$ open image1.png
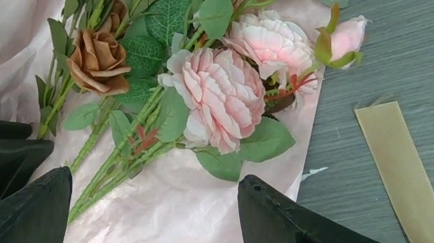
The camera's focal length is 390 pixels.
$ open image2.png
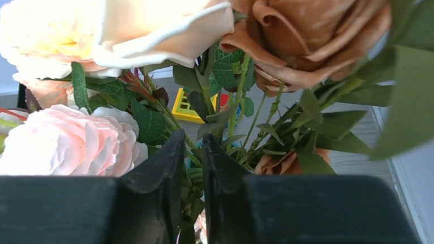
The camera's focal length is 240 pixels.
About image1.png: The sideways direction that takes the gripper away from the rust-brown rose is right.
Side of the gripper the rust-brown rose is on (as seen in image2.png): right
